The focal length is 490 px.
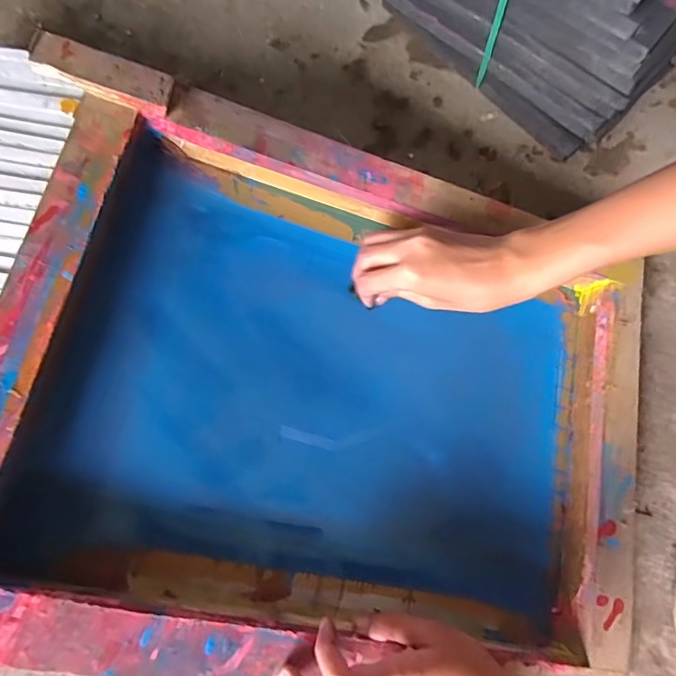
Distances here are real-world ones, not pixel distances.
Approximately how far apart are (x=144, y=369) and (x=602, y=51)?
44.5 cm

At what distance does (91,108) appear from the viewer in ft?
1.089

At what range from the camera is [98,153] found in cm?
32.9

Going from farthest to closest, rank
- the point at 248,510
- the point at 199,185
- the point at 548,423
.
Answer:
1. the point at 548,423
2. the point at 199,185
3. the point at 248,510

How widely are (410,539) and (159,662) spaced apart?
185 mm

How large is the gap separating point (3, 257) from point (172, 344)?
12.9 cm

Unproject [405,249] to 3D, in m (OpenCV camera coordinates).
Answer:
(0.047, -0.062, 0.343)

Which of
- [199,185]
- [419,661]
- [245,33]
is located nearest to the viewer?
[419,661]

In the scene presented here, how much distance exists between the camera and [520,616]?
15.05 inches

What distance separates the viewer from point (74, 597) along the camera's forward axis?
0.276 metres

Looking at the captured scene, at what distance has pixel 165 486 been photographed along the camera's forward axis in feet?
1.080

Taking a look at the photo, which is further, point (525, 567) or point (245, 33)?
point (245, 33)

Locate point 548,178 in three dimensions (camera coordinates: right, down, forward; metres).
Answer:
(0.218, -0.166, 0.512)

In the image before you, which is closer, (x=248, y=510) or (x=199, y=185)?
(x=248, y=510)

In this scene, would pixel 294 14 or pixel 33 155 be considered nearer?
pixel 33 155

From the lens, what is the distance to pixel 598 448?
1.303ft

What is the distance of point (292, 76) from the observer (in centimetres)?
55.1

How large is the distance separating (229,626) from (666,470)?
379mm

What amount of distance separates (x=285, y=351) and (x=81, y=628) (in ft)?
0.691

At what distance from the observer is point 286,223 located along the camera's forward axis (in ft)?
1.305

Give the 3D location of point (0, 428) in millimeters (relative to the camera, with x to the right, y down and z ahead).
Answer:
(-192, 51, 280)

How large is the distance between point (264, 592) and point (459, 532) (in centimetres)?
15.6

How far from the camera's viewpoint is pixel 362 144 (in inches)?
20.40
